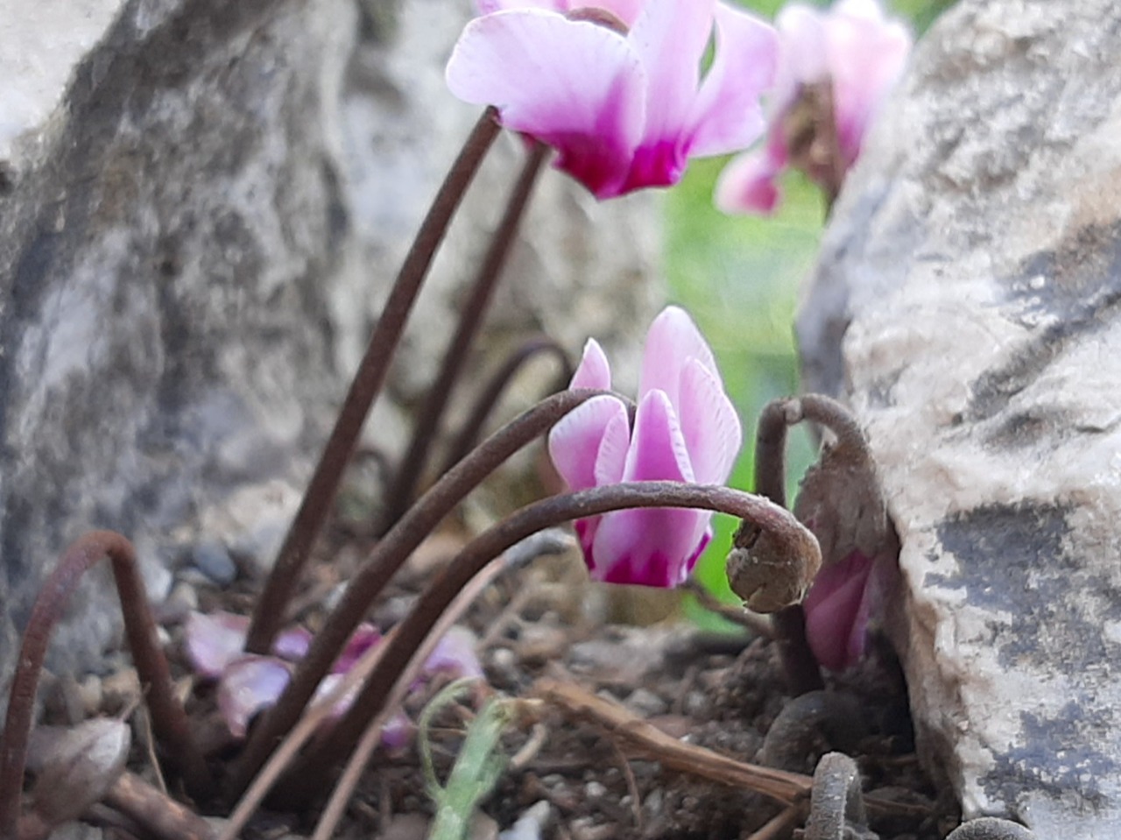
### What is the longest measurement of the pink flower in background at (648, 452) (m)?
0.020 m.

### How broad is the pink flower in background at (648, 452) (m)?
0.013 m.

### Tell me how wide the white and pink petal at (559, 88) is. (Unit: m)
0.009 m.

